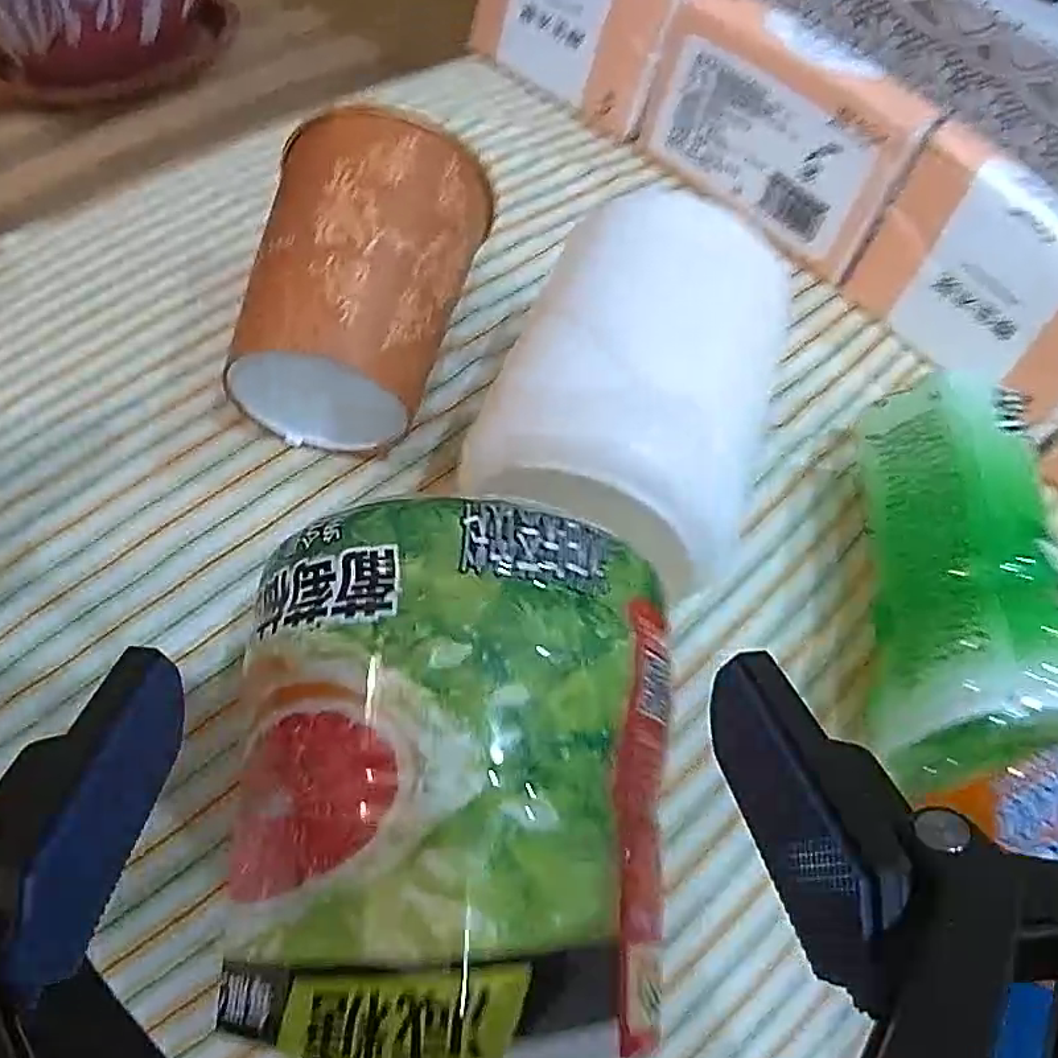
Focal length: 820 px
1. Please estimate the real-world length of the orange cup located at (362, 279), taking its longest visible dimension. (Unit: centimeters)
10.1 centimeters
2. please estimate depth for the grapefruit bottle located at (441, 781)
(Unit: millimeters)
106 millimeters
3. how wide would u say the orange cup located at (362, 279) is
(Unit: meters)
0.057 meters
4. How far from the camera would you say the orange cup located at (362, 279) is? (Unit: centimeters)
20.7 centimeters
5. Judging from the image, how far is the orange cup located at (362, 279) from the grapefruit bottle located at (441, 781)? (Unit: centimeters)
13.6 centimeters
